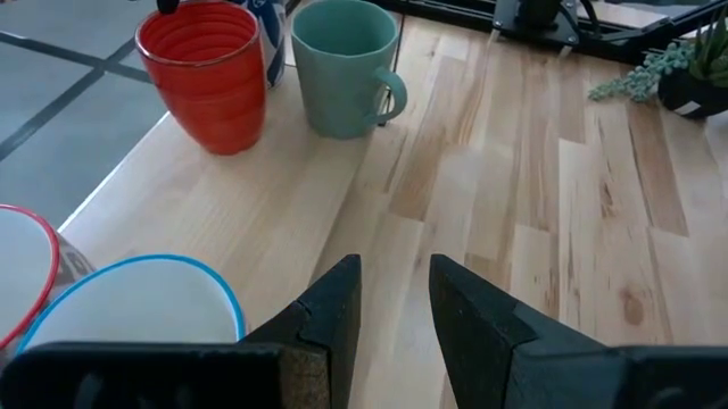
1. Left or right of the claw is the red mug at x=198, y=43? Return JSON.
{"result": "left"}
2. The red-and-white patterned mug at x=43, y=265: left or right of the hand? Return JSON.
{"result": "left"}
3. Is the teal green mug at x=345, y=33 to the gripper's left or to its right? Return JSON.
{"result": "left"}
